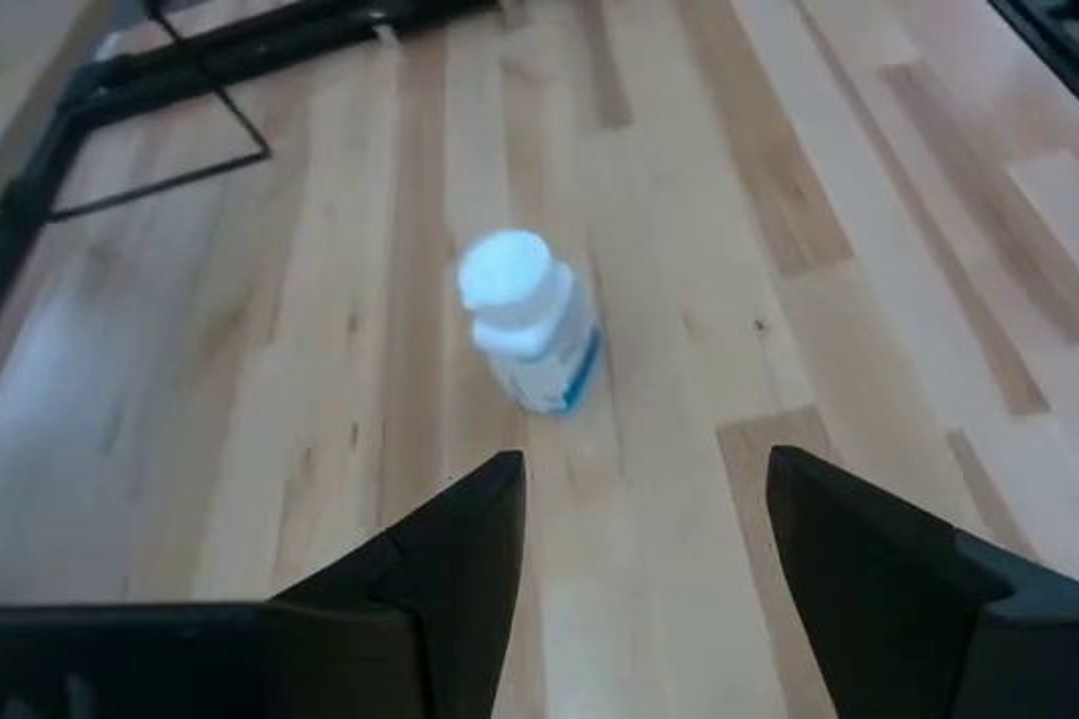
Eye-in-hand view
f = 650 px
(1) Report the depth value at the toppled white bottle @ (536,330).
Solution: Approx. 26.7 centimetres.
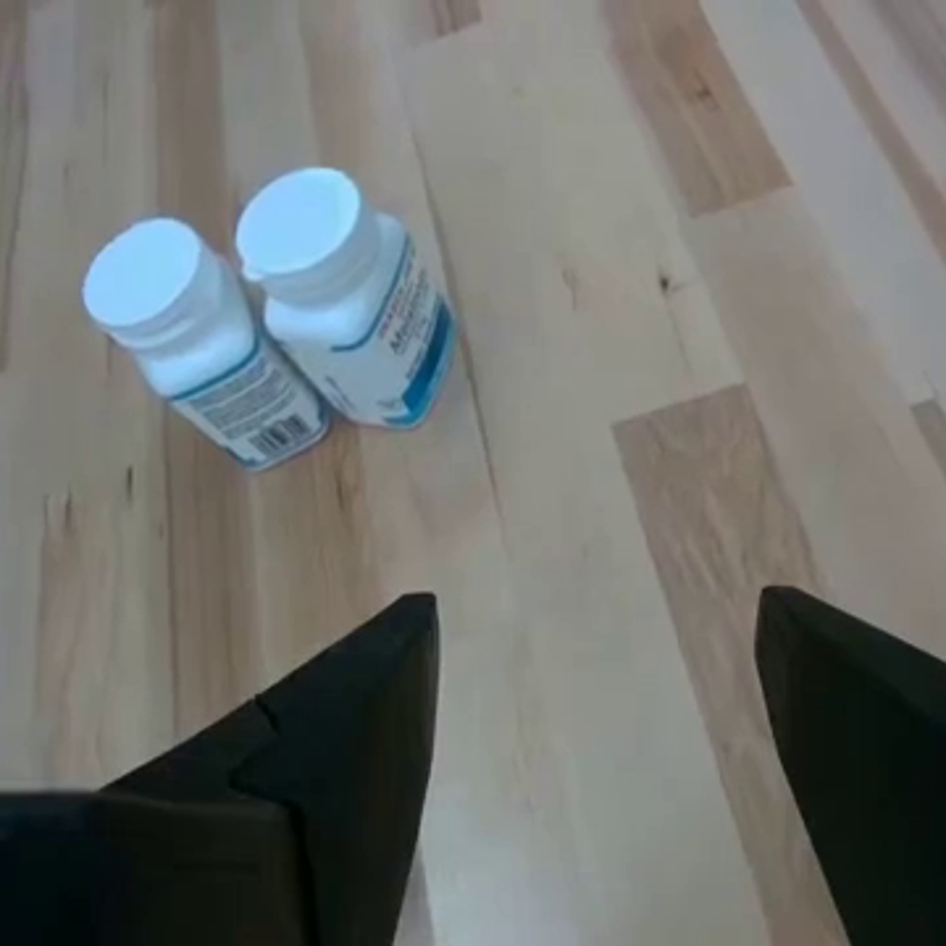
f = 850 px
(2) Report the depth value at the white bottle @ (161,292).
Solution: Approx. 24.4 centimetres.
